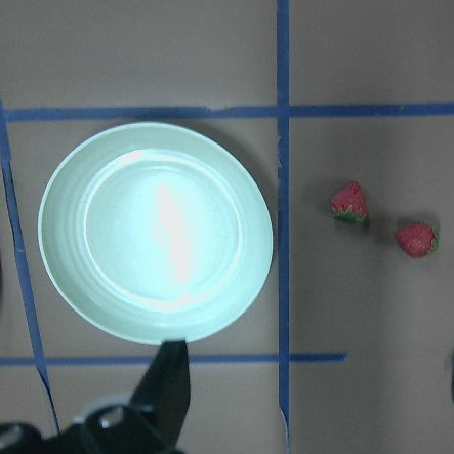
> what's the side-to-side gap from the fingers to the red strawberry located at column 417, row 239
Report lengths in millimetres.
Right: 94 millimetres.
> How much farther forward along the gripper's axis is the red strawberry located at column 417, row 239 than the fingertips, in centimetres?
24.9 centimetres.
